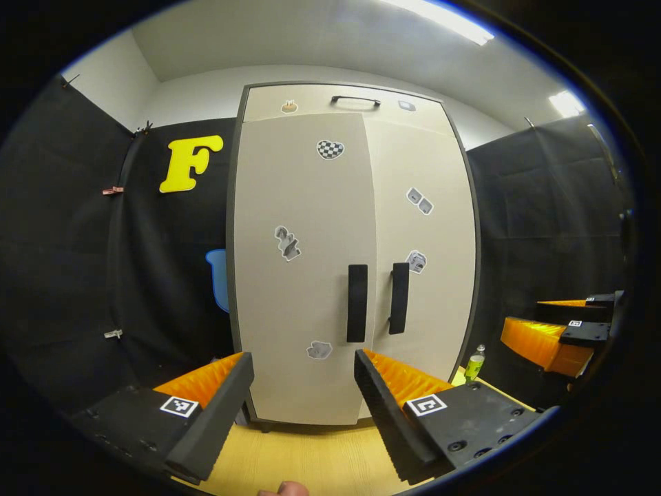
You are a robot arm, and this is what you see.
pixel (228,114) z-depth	89.3 cm
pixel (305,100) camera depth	42.6 cm
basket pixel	No basket in view
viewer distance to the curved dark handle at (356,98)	44.4 cm
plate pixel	Plate not visible
